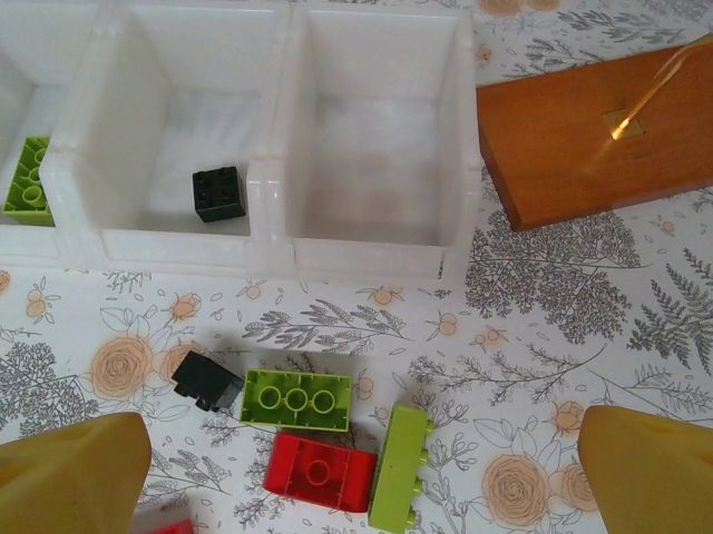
> If this picture were projected onto a translucent screen, which side would the small black cube at (216, 188) be on for someone watching from behind it: left or right?
Right
> Sorting by position in the frame with the highest in the image listed first, which of the green lego at (279, 397) or the small black cube at (216, 188) comes first?
The small black cube
